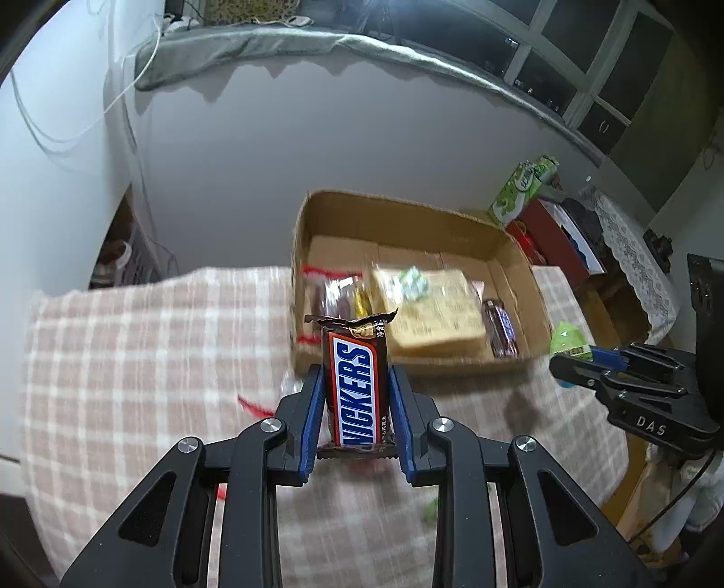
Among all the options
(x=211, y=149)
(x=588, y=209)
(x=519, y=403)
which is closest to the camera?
(x=519, y=403)

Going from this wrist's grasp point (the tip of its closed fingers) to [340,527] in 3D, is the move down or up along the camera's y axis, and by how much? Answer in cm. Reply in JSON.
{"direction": "down", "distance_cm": 14.3}

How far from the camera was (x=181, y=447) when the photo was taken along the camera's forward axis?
6.1 centimetres

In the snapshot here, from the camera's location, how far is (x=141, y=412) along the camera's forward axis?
17.0cm

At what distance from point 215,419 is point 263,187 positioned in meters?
0.590

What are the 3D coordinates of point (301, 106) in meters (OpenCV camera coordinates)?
(-0.116, -0.407, 0.471)

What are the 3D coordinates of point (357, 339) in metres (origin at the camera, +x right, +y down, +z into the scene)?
(0.000, 0.015, 0.109)

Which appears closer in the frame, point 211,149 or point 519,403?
point 519,403

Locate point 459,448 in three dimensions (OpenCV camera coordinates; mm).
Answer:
(28, 41, 65)

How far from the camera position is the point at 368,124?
1.790ft

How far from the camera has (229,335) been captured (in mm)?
229

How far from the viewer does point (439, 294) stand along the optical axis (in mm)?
254

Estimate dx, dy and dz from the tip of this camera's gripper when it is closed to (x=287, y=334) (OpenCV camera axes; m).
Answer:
(-0.062, -0.005, 0.115)

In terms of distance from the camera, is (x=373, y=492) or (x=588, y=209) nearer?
(x=373, y=492)

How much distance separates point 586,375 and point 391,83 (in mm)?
616

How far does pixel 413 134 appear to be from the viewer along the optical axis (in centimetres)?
58.9

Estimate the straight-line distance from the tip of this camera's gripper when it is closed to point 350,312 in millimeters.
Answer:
103

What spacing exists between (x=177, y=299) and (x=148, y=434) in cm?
13.1

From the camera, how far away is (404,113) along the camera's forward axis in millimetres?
534

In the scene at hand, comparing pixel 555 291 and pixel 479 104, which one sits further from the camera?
pixel 479 104

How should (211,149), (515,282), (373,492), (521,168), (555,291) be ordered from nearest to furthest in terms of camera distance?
(373,492)
(515,282)
(555,291)
(211,149)
(521,168)

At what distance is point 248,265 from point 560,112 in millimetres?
2188

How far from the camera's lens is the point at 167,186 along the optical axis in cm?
52.4

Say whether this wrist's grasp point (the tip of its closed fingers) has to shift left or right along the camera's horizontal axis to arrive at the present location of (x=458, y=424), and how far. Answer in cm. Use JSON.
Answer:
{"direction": "right", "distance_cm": 3.2}

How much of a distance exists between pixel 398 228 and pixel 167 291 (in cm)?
25.7

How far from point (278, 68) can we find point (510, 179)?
77.6 cm

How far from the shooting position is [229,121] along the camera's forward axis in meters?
0.452
